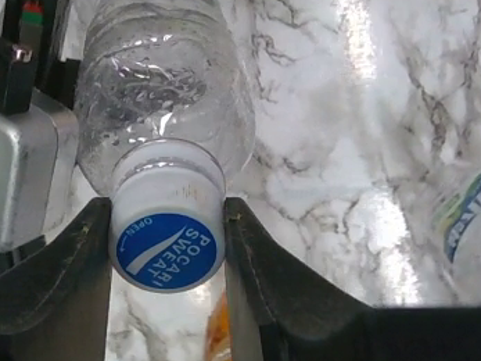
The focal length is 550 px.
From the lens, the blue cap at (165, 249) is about 13 centimetres away.
